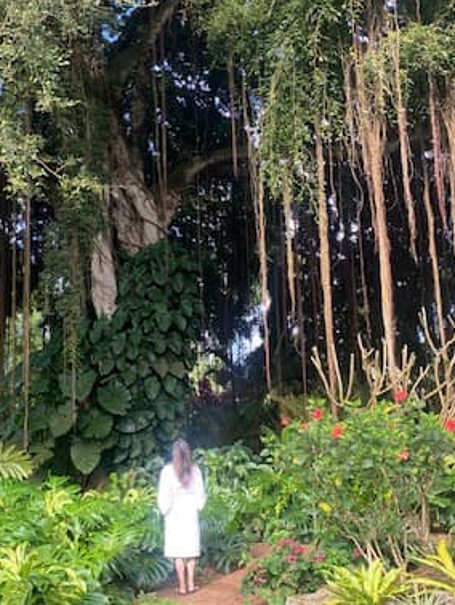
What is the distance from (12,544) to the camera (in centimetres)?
273

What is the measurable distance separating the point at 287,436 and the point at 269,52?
2.67 metres

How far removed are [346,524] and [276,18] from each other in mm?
3352

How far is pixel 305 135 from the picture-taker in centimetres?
551

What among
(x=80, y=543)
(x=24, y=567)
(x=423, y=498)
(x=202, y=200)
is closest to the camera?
(x=24, y=567)

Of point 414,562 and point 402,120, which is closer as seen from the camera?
point 414,562

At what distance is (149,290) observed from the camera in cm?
702

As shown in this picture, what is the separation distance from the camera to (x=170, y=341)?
6.89m

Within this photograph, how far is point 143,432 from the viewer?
6.59 meters

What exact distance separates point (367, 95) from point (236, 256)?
14.3 feet

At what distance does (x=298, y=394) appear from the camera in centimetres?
885

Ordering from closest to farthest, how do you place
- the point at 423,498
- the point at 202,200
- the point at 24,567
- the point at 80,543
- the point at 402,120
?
the point at 24,567, the point at 80,543, the point at 423,498, the point at 402,120, the point at 202,200

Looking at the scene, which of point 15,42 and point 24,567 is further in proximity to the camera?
point 15,42

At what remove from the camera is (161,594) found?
4.99m

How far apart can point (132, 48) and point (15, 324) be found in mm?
3041

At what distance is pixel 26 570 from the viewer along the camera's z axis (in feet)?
7.61

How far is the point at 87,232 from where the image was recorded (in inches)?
263

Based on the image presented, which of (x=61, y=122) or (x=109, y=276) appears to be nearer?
(x=61, y=122)

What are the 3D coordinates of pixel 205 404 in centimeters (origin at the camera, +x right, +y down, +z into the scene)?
(-24, 112, 905)

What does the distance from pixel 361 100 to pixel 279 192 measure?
879 mm

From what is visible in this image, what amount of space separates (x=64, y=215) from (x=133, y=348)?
4.09 ft

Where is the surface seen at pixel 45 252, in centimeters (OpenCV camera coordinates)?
(-151, -42, 667)

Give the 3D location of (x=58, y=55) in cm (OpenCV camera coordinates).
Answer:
(-108, -159, 510)
